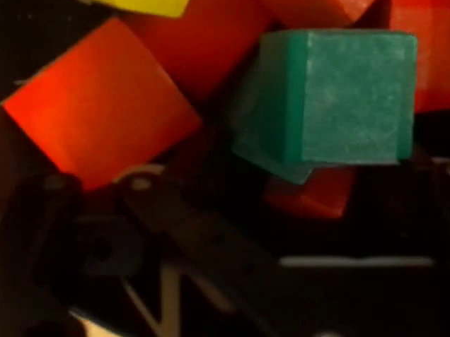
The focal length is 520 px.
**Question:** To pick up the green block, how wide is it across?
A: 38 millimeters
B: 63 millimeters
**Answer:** A

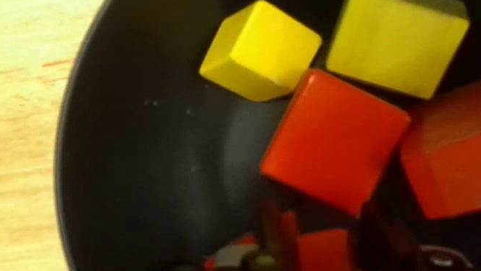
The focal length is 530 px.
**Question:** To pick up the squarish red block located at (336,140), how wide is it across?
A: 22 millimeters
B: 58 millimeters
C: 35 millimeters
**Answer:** C

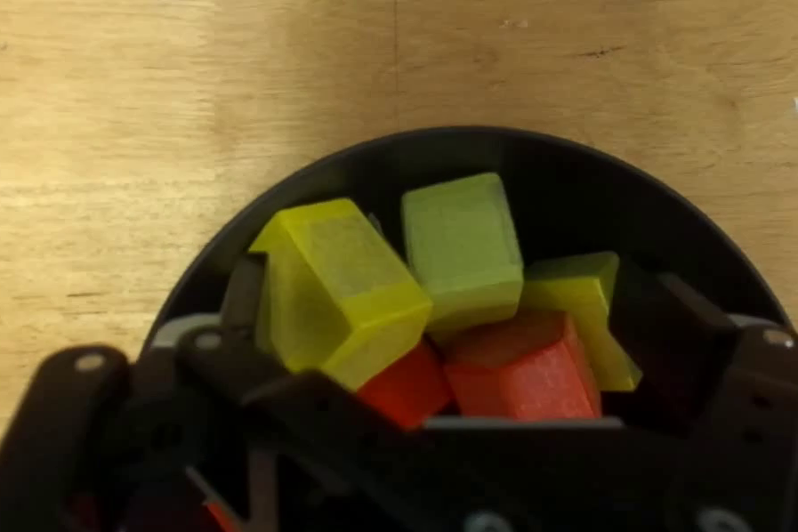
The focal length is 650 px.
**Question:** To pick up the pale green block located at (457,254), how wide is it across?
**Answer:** 29 millimeters

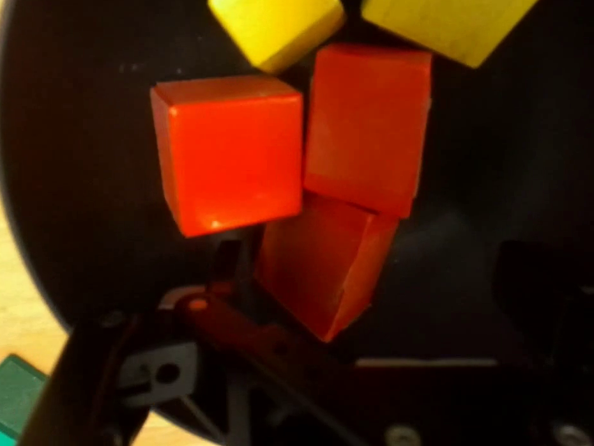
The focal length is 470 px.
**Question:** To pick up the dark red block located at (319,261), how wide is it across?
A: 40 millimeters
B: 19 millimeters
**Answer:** A

